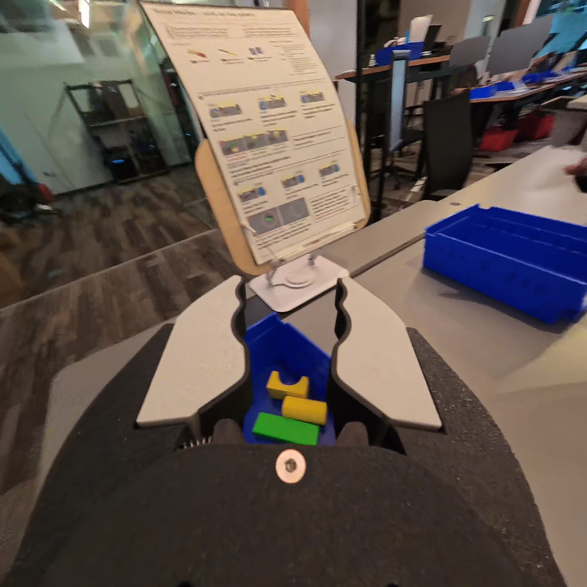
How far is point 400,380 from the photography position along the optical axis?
72 millimetres

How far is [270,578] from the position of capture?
0.121ft

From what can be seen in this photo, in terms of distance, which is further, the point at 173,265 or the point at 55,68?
the point at 55,68

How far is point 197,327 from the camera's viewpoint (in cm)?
9.0

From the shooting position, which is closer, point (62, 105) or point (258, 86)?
point (258, 86)

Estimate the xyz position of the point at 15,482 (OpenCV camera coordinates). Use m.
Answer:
(-1.145, 0.781, 1.015)

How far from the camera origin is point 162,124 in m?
4.976

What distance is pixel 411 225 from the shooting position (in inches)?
31.75

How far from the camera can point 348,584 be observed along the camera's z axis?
0.036 m

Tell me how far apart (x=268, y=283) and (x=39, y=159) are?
6.901 meters

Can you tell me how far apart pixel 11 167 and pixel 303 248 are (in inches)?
276.95

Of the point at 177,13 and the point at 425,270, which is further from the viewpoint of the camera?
the point at 425,270

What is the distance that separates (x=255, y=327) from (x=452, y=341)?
0.353 meters

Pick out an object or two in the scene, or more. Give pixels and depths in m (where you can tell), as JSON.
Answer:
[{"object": "table", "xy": [444, 333], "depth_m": 0.458}, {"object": "yellow arch block", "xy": [287, 385]}, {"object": "green bar", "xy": [285, 429], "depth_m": 0.342}, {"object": "small blue bin", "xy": [287, 346], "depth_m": 0.412}, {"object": "yellow cylinder", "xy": [304, 409], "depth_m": 0.349}]

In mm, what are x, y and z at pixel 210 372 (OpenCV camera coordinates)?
(-25, 23, 73)

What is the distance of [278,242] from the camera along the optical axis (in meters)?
0.464

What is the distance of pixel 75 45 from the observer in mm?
4227
